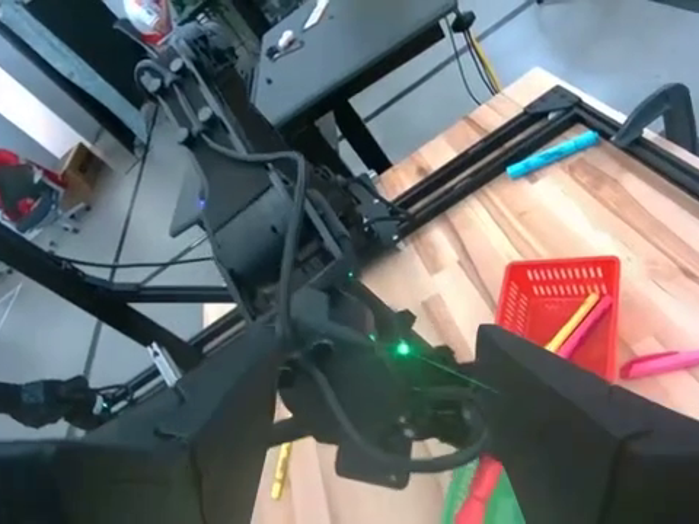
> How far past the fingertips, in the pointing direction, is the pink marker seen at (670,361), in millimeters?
It's 275 millimeters.
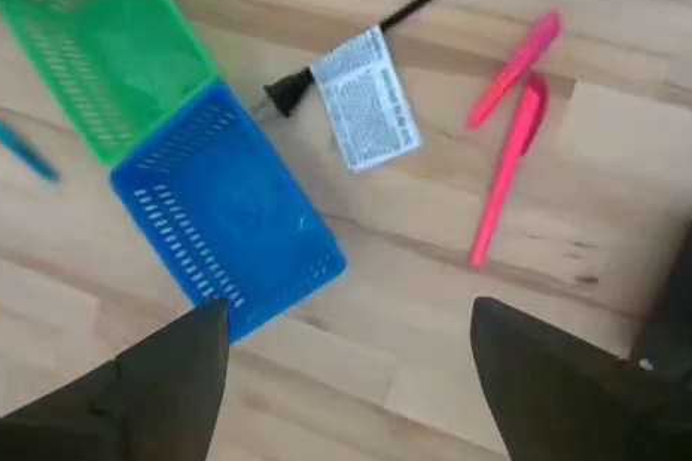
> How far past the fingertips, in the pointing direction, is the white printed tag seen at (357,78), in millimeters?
It's 272 millimeters.
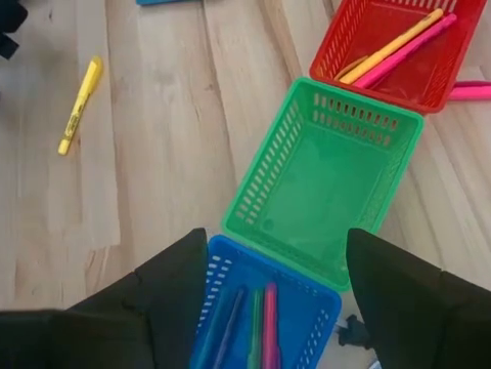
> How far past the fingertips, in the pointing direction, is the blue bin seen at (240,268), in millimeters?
It's 173 millimeters.
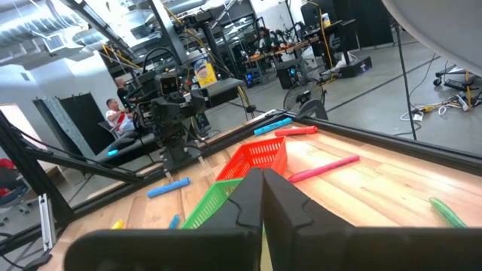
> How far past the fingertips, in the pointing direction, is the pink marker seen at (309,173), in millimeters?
It's 307 millimeters.
